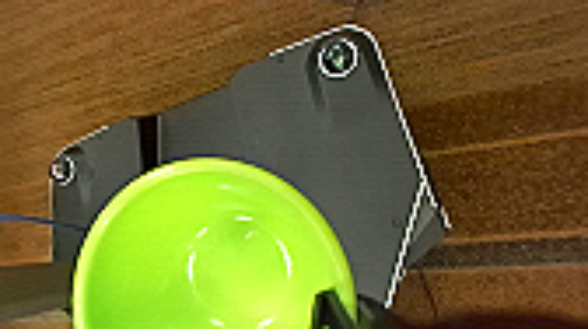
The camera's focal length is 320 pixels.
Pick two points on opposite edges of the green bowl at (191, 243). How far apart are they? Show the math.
True size ≈ 12.1 cm
Opposite edges: (82, 243), (337, 243)
Size in pixels = 337 − 82 = 255 px
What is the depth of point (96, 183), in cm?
57.2
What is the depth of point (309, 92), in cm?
44.1
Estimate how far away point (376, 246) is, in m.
0.372
